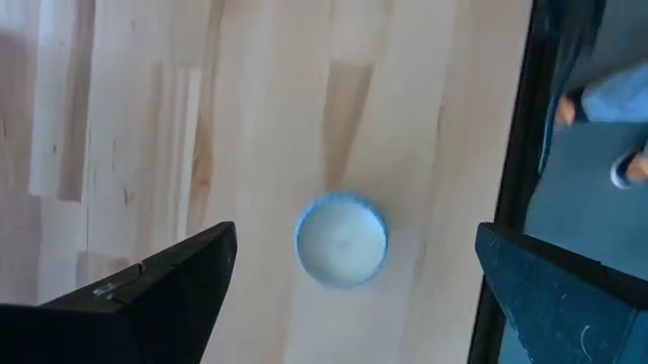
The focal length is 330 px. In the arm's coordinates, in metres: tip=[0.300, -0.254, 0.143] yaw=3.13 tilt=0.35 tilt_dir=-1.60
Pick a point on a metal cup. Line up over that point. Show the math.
Metal cup: at (340, 237)
Going straight down, the gripper lands at: (341, 214)
Offset right in the picture ≈ -0.001 m
Offset up in the picture ≈ -0.016 m
Picture right, in the arm's axes = (cos(yaw), sin(yaw)) = (cos(3.13), sin(3.13)) = (-1.000, 0.012)
Picture up, in the arm's axes = (-sin(yaw), cos(yaw)) = (-0.012, -1.000)
Move = offset right · picture right + offset up · picture up = -0.001 · (-1.000, 0.012) + (-0.016) · (-0.012, -1.000) = (0.001, 0.016) m
Target = tip + move = (0.300, -0.254) + (0.001, 0.016) = (0.301, -0.238) m
Distance to move = √(0.001² + 0.016²) = 0.016 m
Lined up before the move (within 0.02 m)? 0.016 < 0.02, so yes
